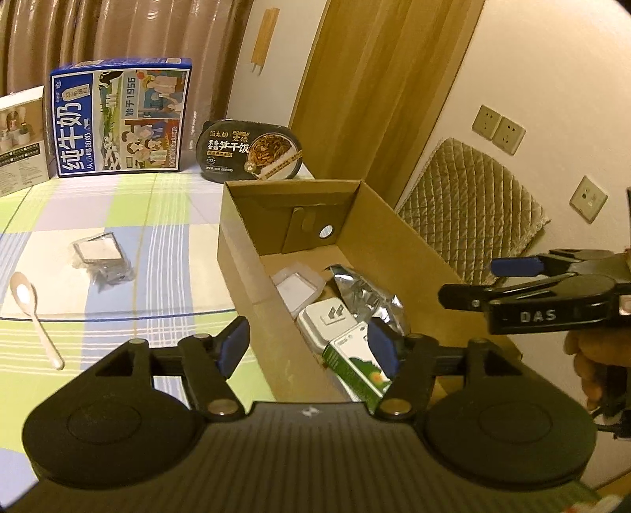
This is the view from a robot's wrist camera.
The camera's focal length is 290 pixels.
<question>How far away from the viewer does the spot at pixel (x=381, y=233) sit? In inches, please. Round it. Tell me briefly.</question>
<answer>I'd estimate 16 inches.</answer>
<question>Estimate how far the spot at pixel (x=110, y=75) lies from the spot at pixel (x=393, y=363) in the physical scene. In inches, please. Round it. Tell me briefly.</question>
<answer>22 inches or so.</answer>
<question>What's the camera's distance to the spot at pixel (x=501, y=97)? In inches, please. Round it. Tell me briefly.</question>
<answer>I'd estimate 25 inches.</answer>
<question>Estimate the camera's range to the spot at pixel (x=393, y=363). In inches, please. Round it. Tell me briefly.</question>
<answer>The camera is 4 inches from the spot at pixel (x=393, y=363).</answer>
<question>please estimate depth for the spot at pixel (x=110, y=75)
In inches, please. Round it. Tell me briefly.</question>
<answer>Roughly 14 inches.</answer>
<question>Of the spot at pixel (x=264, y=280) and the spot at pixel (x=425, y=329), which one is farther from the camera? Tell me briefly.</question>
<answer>The spot at pixel (x=425, y=329) sits farther back.</answer>
